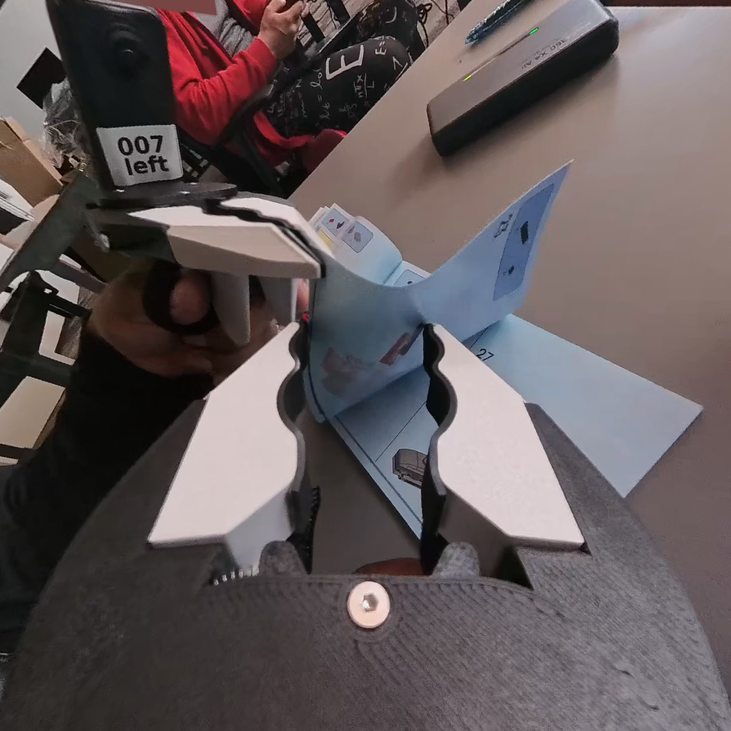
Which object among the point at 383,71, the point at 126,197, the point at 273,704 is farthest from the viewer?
the point at 383,71

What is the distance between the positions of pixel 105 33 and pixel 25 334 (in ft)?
5.784

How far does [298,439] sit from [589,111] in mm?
284

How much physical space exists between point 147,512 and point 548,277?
21.1 centimetres

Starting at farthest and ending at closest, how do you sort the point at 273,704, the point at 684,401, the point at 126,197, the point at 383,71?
1. the point at 383,71
2. the point at 126,197
3. the point at 684,401
4. the point at 273,704

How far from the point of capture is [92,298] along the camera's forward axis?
3.254 meters

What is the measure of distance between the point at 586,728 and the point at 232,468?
66mm

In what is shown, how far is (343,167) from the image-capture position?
391 mm

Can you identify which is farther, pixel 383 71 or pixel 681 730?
pixel 383 71

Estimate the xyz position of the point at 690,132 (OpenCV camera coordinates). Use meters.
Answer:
(0.173, -0.125, 0.184)

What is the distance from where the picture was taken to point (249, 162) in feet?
3.473

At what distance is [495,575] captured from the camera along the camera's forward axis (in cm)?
6.8

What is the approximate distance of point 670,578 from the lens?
5.8 cm

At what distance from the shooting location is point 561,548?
63 mm

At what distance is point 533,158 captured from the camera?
239mm

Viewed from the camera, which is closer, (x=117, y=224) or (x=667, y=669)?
(x=667, y=669)

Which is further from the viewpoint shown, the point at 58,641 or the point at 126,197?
the point at 126,197

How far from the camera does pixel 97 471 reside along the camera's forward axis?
29.2 cm

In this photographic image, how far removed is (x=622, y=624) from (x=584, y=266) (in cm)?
18.4

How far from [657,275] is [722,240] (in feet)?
0.089

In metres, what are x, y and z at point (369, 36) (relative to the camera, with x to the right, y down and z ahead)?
(0.015, -0.972, 1.030)

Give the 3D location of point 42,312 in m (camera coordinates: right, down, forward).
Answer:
(-1.486, -0.252, 1.657)

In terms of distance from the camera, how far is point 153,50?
0.172m
